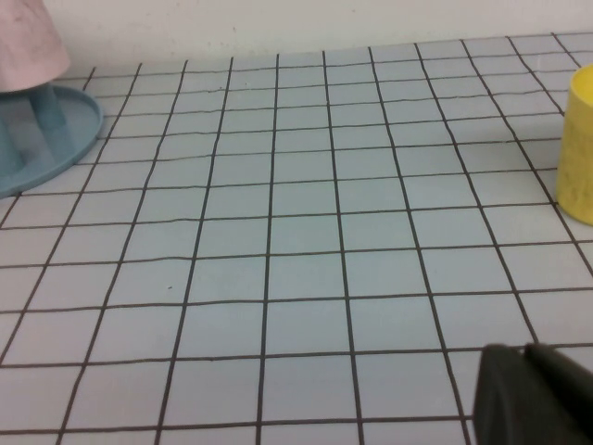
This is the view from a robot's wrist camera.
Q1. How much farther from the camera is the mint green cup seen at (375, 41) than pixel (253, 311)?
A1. I can't find the mint green cup in this picture.

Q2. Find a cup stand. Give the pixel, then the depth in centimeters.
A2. (65, 130), 51.9 cm

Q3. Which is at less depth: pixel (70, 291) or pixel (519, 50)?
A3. Pixel (70, 291).

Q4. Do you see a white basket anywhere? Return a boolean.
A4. False

